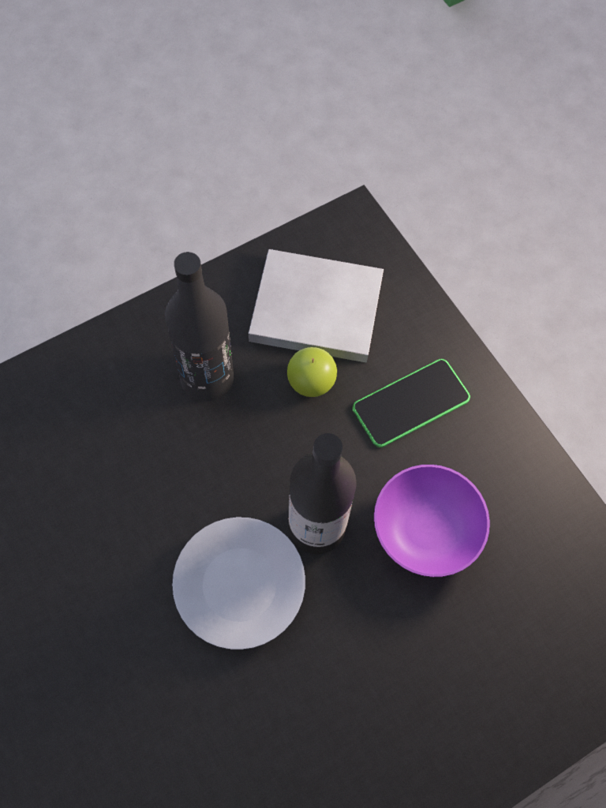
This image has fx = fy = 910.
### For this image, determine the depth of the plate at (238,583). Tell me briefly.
The plate at (238,583) sits about 117cm away.

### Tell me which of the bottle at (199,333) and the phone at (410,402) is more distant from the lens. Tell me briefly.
The phone is the more distant one.

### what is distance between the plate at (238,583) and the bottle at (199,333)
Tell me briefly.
Estimated: 33cm.

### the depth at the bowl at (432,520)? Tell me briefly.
It's 121cm away.

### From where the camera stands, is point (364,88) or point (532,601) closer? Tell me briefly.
Going with point (532,601).

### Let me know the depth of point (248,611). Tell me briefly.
It's 116cm away.

